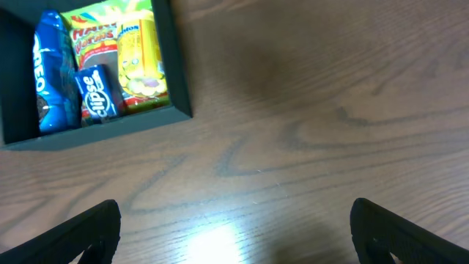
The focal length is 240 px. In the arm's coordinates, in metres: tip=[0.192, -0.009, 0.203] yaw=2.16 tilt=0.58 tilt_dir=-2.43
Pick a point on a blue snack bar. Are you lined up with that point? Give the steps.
Blue snack bar: pixel (54, 67)
Going straight down, the gripper lands at: (246, 181)
Gap right in the image ≈ -0.250 m
Gap up in the image ≈ 0.148 m
Image right, in the arm's axes = (cos(yaw), sin(yaw)) = (cos(2.16), sin(2.16)) = (-0.556, 0.831)
Image up, in the arm's axes = (-sin(yaw), cos(yaw)) = (-0.831, -0.556)
Move = gap right × image right + gap up × image up = -0.250 × (-0.556, 0.831) + 0.148 × (-0.831, -0.556) = (0.016, -0.290) m
New position = tip + move = (0.192, -0.009) + (0.016, -0.290) = (0.208, -0.299) m
Length of the move = √(0.016² + (-0.290)²) = 0.290 m
Lined up (within 0.02 m)? 0.290 ≥ 0.02, so no
